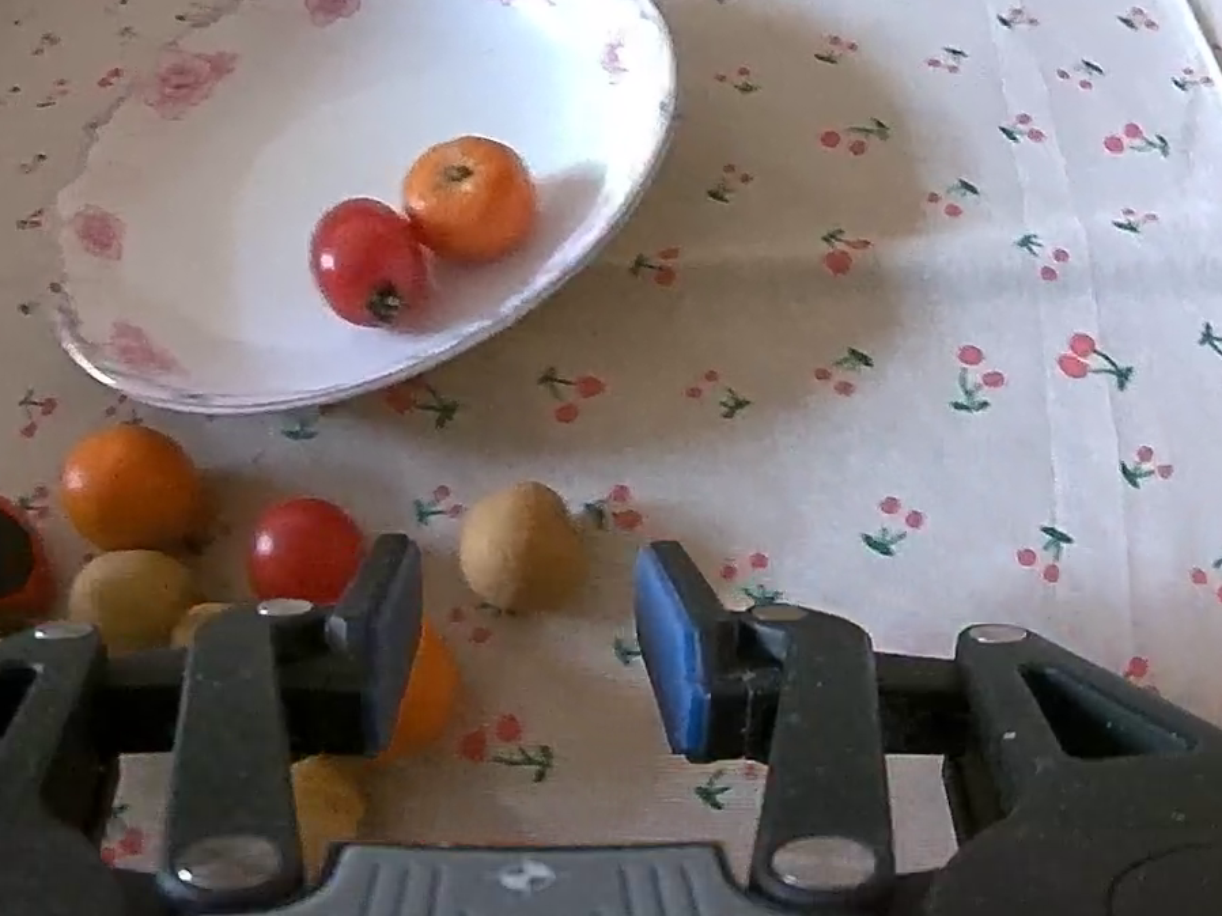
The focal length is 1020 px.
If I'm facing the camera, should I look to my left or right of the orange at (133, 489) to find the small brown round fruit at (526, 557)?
left
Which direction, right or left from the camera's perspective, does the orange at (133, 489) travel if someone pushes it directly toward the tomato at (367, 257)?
right
